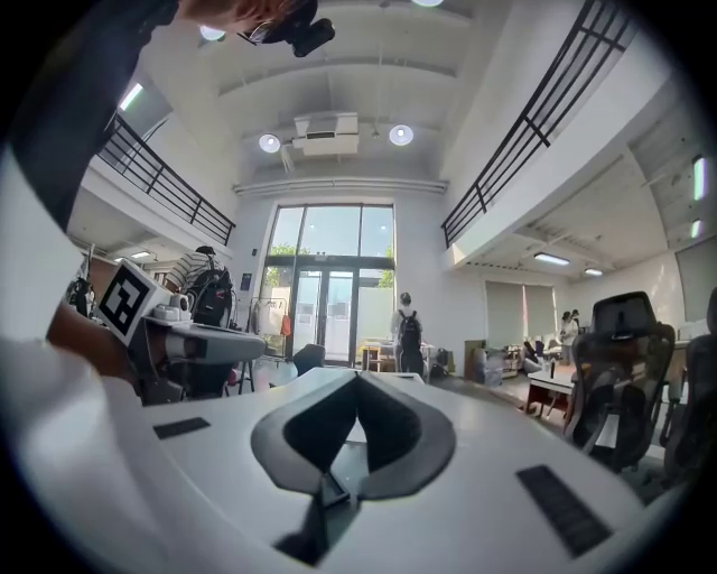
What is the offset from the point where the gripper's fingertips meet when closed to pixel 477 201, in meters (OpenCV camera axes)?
(2.288, -1.748, 2.593)

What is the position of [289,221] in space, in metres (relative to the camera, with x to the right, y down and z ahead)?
(-2.151, -2.022, 4.710)

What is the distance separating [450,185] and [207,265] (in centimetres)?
520.7

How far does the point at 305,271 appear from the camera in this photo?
4.391 meters

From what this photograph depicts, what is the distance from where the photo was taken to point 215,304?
880mm

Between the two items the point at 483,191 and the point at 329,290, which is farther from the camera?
the point at 329,290

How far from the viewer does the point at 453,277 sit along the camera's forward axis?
13.275 feet

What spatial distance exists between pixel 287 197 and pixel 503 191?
17.420 ft

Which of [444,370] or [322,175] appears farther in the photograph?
[322,175]

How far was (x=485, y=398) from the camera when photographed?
2.177 m

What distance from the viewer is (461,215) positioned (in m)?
3.458

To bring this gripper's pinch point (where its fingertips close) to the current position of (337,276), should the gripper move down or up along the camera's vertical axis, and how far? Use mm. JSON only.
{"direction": "up", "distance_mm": 359}

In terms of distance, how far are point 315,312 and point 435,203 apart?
4.599 metres

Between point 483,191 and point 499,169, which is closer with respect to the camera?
point 499,169

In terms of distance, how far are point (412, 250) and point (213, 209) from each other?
17.818 feet

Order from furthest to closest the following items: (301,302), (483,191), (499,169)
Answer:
(301,302) → (483,191) → (499,169)

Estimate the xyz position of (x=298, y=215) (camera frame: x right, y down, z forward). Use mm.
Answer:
(-1887, -2199, 4744)

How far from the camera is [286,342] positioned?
13.091 ft

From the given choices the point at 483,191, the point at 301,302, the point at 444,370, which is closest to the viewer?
the point at 483,191

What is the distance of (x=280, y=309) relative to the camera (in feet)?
13.427

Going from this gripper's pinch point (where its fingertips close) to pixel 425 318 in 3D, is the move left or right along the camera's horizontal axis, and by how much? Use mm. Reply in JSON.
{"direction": "right", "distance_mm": 1548}

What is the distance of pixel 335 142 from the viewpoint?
3.460 metres

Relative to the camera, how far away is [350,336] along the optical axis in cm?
403.0

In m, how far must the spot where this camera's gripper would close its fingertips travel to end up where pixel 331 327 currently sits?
4.168

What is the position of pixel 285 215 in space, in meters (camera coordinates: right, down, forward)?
(-2.341, -2.244, 4.760)

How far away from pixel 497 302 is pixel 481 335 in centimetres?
113.1

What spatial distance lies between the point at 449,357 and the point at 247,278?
544.9 cm
